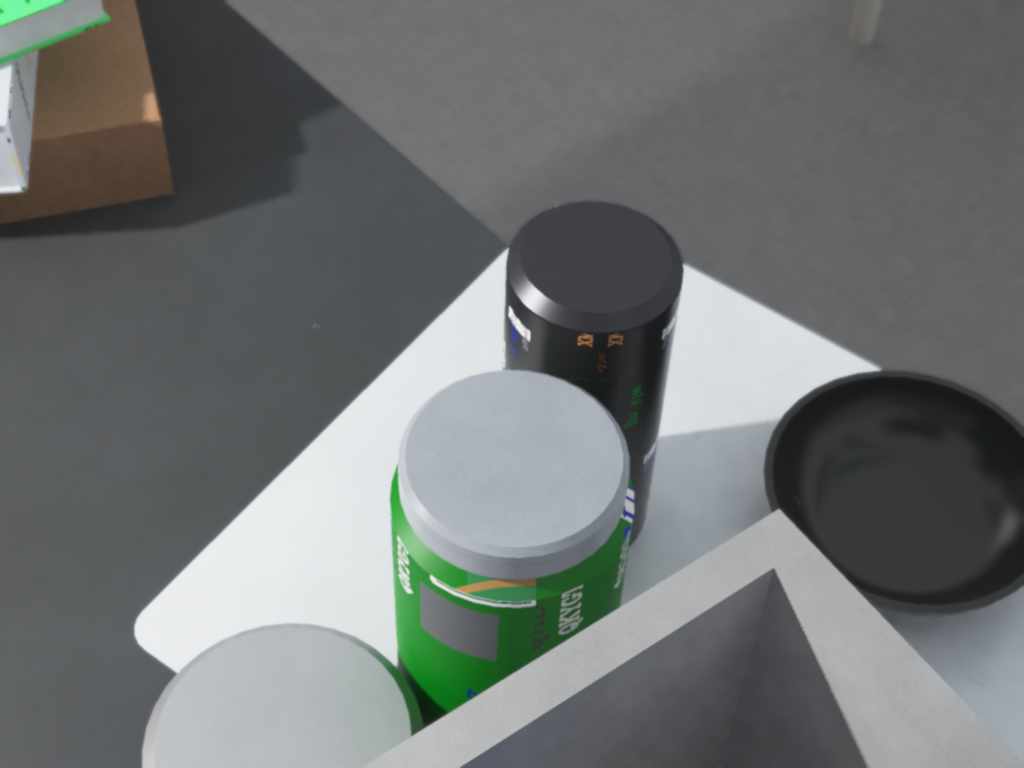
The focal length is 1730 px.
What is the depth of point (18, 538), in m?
0.606
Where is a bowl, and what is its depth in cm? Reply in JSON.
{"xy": [905, 489], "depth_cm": 62.3}
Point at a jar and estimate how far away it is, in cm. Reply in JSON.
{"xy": [503, 530], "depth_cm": 46.9}
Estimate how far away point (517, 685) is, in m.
0.440
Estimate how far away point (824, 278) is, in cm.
187.1
